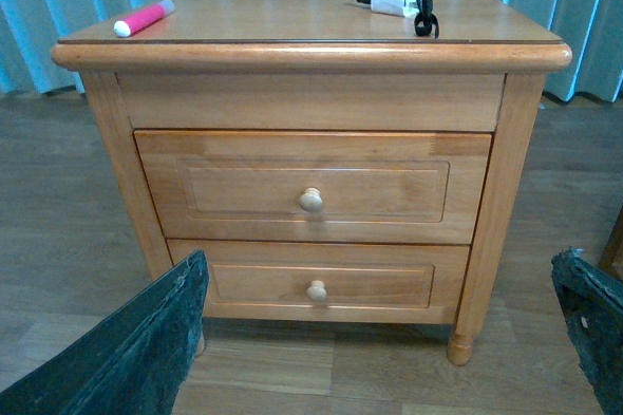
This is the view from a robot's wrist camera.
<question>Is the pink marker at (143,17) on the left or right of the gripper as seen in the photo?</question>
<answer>left</answer>
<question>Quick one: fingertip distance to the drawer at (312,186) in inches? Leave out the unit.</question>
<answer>14.4</answer>
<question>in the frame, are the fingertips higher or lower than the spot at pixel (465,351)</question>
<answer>higher</answer>
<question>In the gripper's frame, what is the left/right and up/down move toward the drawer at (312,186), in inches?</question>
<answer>left by 1.5 and down by 7.1</answer>
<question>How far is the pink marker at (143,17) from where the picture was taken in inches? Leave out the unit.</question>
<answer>16.9</answer>
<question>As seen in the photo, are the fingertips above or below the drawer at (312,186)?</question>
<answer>below</answer>
